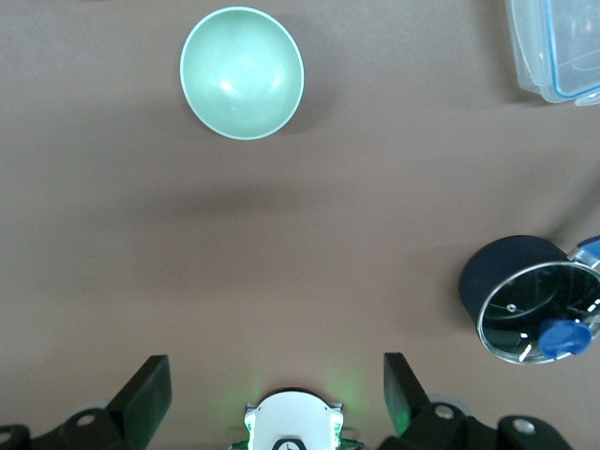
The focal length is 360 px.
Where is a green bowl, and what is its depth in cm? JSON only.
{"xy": [240, 69], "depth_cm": 43.1}
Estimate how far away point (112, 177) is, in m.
0.502
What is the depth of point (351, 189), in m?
0.502
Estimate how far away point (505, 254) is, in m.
0.504
